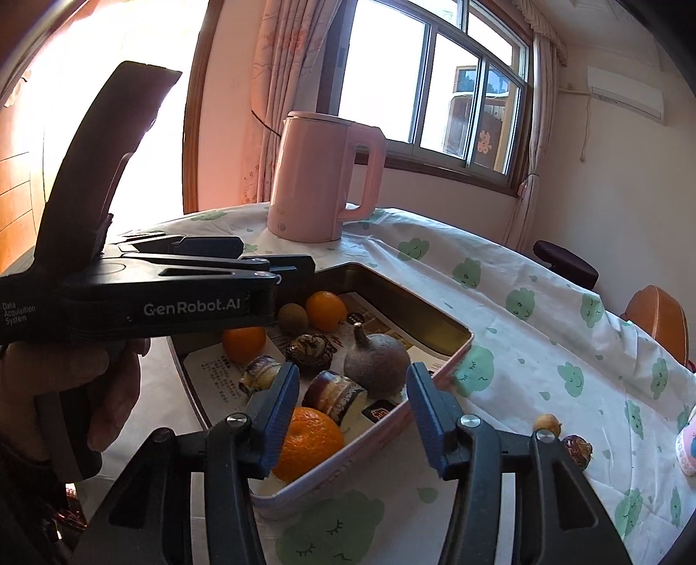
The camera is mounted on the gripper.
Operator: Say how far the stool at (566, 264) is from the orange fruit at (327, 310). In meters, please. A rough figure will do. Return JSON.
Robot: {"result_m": 1.95}
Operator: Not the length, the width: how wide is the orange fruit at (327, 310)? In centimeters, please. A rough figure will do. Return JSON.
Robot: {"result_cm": 4}
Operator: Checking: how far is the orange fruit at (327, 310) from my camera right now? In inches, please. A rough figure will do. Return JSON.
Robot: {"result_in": 9}
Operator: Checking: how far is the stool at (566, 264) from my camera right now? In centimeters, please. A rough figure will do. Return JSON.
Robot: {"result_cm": 141}
